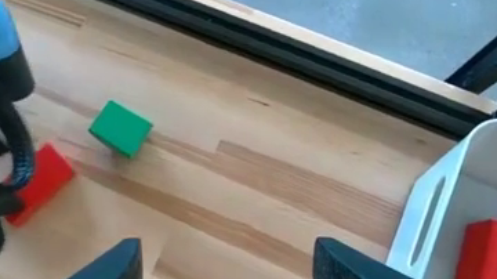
Exchanging the red block @ x=493, y=268 with the small green block @ x=119, y=127, does the red block @ x=493, y=268 travel toward the image's left or right side?
Answer:
left
With x set to the small green block @ x=119, y=127's center column, would img[:, :x] contain the red block @ x=493, y=268's center?
Answer:
no
Would the red block @ x=493, y=268 have a bigger row number than the small green block @ x=119, y=127 in an image array where row 0 is the top?
Answer:
yes
Looking at this photo directly, which side of the picture is the white bin @ x=488, y=183 on, left or right?
Answer:
right
